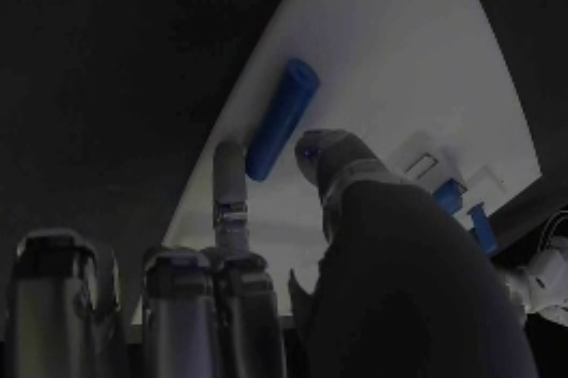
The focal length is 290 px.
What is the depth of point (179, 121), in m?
0.125
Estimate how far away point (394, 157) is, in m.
0.183
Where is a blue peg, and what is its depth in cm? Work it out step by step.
Position in the image: (287, 117)
Endpoints: (250, 179), (307, 65)
Size in pixels = √((307 - 250)² + (179 - 65)²) = 127 px
Real size ≈ 5.2 cm
Depth = focal length × real size / size in pixels = 290 × 5.2 / 127 = 11.9 cm
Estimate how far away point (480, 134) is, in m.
0.186
